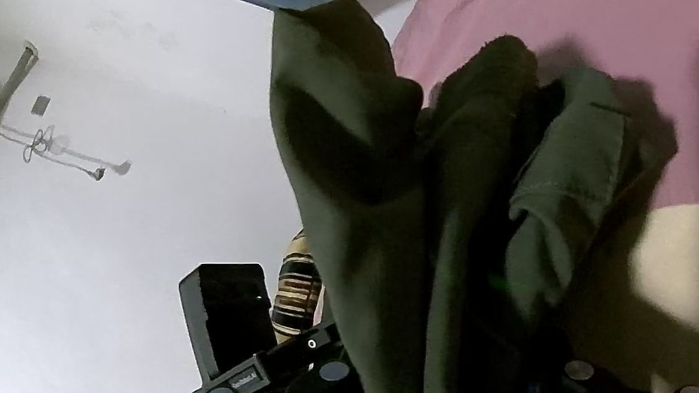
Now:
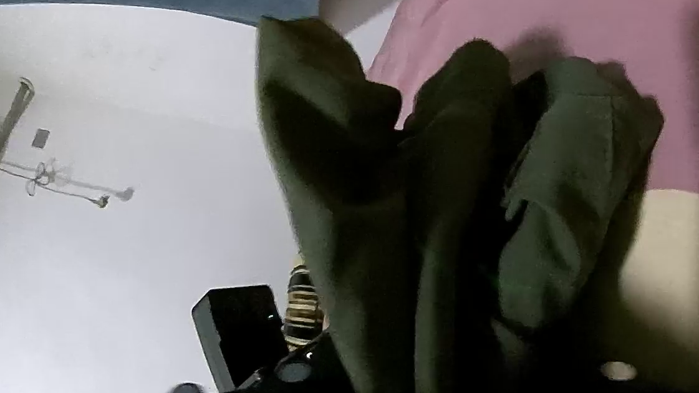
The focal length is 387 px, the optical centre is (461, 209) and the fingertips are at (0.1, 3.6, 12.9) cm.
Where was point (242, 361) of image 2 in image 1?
[227, 344]
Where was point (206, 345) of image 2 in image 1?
[191, 323]
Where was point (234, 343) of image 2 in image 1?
[220, 324]
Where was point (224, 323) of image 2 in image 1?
[213, 301]
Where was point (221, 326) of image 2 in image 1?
[209, 304]
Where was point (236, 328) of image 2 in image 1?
[223, 308]
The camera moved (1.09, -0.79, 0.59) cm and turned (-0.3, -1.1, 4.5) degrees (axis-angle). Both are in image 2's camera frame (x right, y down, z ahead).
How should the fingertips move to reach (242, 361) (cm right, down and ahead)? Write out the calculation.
In image 1: (227, 344)
Lens distortion: too large to triangulate
Depth by eye ~ 24.5 cm
Right of the camera ~ -16.8 cm
Down from the camera ~ 11.6 cm
From the fingertips = (right, down, depth) - fingertips = (-16.8, 11.6, 24.5) - (0.1, 3.6, 12.9) = (-16.9, 8.0, 11.6) cm
Between the fingers? no
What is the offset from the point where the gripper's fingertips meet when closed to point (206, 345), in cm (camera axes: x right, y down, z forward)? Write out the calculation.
In image 1: (191, 323)
Lens distortion: too large to triangulate
Depth by eye ~ 23.5 cm
Right of the camera ~ -19.5 cm
Down from the camera ~ 10.4 cm
From the fingertips = (right, down, depth) - fingertips = (-19.5, 10.4, 23.5) - (0.1, 3.6, 12.9) = (-19.6, 6.8, 10.6) cm
Between the fingers? no
